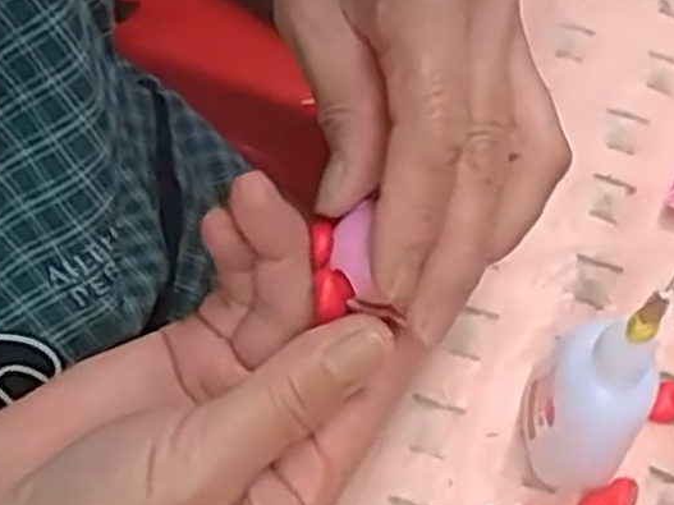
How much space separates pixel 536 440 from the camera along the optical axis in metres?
0.317

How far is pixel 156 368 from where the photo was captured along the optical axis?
299 millimetres

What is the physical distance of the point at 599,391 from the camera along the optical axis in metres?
0.277

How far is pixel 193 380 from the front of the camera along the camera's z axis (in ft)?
0.975

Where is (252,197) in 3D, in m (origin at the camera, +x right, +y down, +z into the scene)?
(-0.022, -0.015, 0.266)

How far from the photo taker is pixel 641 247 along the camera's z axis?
0.363m

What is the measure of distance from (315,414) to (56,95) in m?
0.114

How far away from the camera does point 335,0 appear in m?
0.281

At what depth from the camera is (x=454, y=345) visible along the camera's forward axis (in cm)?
34.2

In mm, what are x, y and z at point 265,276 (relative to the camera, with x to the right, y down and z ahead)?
(-19, 6, 282)

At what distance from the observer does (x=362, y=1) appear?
10.80 inches

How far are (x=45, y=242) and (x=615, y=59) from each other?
0.240 metres

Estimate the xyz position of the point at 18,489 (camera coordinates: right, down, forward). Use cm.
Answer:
(-7.8, 5.8, 26.0)

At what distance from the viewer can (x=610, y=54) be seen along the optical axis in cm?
40.3
